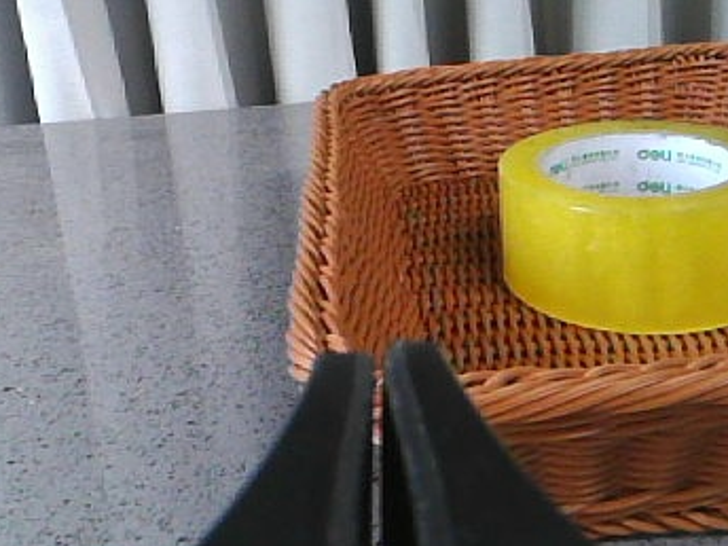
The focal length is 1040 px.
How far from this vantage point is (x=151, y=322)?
0.46 m

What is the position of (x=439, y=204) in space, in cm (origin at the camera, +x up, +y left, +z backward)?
(3.5, -3.8, -52.9)

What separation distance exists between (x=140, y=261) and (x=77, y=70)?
30.2 cm

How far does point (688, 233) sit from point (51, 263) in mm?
318

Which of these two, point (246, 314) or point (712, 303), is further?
point (246, 314)

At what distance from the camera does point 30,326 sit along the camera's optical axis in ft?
1.53

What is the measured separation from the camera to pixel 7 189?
0.65m

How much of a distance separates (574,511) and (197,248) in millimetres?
283

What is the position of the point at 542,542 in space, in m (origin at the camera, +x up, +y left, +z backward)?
(-0.019, -0.013, -0.076)

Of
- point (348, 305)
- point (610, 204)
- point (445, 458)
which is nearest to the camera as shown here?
point (445, 458)

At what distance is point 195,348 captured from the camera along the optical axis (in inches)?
17.03

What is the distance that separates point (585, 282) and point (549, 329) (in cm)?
2.7

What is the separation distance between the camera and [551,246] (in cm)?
39.2

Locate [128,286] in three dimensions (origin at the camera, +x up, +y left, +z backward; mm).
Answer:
(-6, 110, -495)

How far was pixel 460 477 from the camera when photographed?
85 millimetres

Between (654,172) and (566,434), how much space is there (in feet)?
0.67

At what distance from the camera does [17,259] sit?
54.2 centimetres

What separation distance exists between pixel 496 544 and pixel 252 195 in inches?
20.85

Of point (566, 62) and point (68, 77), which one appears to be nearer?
point (566, 62)

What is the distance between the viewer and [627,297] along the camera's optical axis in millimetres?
382

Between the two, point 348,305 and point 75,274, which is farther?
point 75,274

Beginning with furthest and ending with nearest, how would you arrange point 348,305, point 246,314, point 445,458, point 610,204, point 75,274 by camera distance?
point 75,274
point 246,314
point 610,204
point 348,305
point 445,458

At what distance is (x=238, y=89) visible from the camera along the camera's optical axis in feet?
2.62
